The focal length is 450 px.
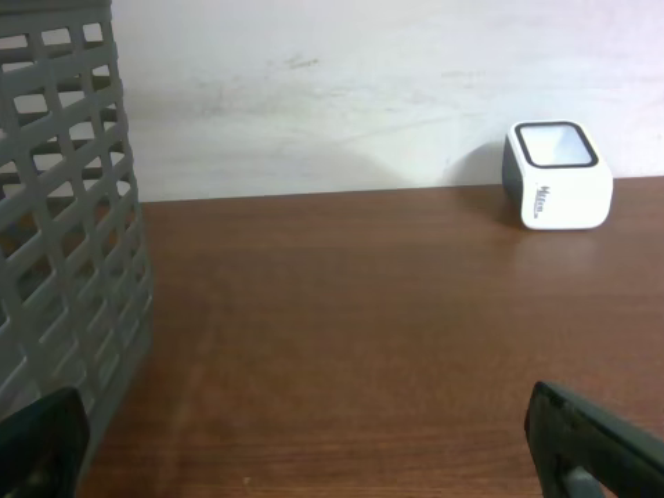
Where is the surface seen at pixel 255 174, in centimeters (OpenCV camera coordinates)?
(-10.8, -10.4, 62.9)

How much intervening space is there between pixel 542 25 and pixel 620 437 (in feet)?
1.905

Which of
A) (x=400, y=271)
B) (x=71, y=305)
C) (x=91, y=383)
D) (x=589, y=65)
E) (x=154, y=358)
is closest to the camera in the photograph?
(x=71, y=305)

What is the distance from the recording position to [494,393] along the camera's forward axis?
1.039 ft

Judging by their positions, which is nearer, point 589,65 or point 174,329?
point 174,329

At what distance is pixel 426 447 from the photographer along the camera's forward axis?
0.926ft

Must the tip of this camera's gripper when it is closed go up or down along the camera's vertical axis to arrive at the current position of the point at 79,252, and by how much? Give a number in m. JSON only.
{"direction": "up", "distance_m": 0.032}

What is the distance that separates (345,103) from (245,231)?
0.686 feet

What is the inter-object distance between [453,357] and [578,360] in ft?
0.296

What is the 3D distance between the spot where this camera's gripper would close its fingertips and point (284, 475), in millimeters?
204

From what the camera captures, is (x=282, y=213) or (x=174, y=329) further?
(x=282, y=213)

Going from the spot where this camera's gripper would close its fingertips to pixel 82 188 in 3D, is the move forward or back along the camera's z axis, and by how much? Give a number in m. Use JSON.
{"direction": "forward", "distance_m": 0.148}

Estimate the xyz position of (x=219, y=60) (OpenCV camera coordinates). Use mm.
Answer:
(-141, -236, 553)

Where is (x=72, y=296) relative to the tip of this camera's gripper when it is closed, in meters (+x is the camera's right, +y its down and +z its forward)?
(-0.134, -0.008, 0.139)

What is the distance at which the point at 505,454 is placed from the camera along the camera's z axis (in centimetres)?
27.6

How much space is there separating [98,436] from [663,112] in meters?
0.704

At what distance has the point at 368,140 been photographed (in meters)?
0.603

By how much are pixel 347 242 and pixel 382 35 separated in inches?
9.99

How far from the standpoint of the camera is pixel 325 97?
1.886 feet

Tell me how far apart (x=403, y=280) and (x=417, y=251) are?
58 mm

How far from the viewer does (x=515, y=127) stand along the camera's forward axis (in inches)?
21.34

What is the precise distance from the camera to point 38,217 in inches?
7.97

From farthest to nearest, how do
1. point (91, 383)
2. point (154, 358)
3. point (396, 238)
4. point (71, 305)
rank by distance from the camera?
1. point (396, 238)
2. point (154, 358)
3. point (91, 383)
4. point (71, 305)

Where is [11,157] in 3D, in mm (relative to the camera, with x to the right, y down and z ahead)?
(-137, -39, 184)

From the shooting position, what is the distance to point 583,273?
0.434m

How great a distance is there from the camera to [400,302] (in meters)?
0.410

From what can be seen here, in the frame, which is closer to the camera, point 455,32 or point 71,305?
point 71,305
